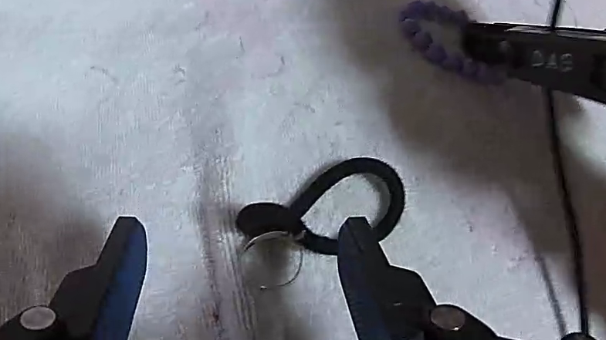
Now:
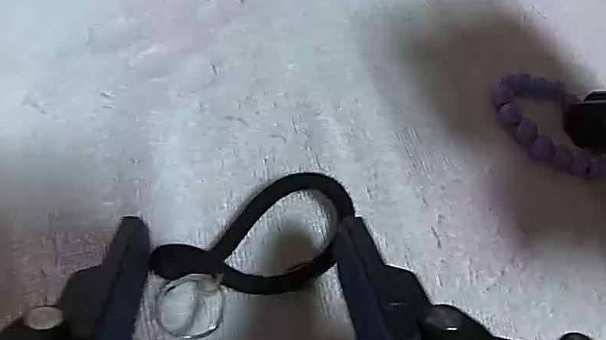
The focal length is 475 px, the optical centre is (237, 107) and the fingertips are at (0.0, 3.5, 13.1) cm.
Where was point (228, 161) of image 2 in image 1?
[298, 141]
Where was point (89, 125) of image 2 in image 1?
[156, 97]
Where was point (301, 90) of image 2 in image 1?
[361, 88]
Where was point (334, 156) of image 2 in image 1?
[390, 148]
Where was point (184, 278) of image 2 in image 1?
[265, 235]
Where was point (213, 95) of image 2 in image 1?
[281, 82]
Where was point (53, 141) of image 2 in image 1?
[117, 110]
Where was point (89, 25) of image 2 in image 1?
[155, 6]
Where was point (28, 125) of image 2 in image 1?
[97, 91]
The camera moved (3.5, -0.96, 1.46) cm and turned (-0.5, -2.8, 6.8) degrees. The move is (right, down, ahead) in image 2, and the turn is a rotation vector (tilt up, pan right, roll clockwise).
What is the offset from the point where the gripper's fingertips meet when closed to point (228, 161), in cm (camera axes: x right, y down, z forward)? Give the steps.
In image 1: (298, 141)
Lens distortion: small
With the camera's turn undone = (298, 141) rotated by (0.5, 2.8, -6.8) degrees = (325, 128)
Shift in x = 325 - 228 = 97 px
Pixels from centre = 325 - 237 = 88 px
Depth = (focal length * move right - pixels from centre * move ahead) / shift = (475 * 3.5 - 88 * 1.46) / 97 = (1662.5 - 128.48) / 97 = 1534.02 / 97 = 15.8 cm
Right of the camera = (x - centre x) * depth / focal length = (228 - 237) * 15.8 / 475 = -0.3 cm
Down from the camera = (y - centre y) * depth / focal length = (161 - 107) * 15.8 / 475 = 1.8 cm
From the fingertips = (right, down, depth) - fingertips = (-0.3, 1.8, 15.8) - (0.0, 3.5, 13.1) = (-0.3, -1.7, 2.7) cm
If I closed now, would that point be between the fingertips? no
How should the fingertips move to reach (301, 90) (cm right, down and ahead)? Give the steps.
In image 1: (361, 88)
Lens distortion: small
With the camera's turn undone = (361, 88) rotated by (0.5, 2.8, -6.8) degrees = (383, 67)
Shift in x = 383 - 301 = 82 px
Pixels from centre = 383 - 237 = 146 px
Depth = (focal length * move right - pixels from centre * move ahead) / shift = (475 * 3.5 - 146 * 1.46) / 82 = (1662.5 - 213.16) / 82 = 1449.34 / 82 = 17.7 cm
Right of the camera = (x - centre x) * depth / focal length = (301 - 237) * 17.7 / 475 = 2.4 cm
Down from the camera = (y - centre y) * depth / focal length = (90 - 107) * 17.7 / 475 = -0.6 cm
From the fingertips = (right, down, depth) - fingertips = (2.4, -0.6, 17.7) - (0.0, 3.5, 13.1) = (2.4, -4.1, 4.6) cm
If I closed now, would that point be between the fingertips? no
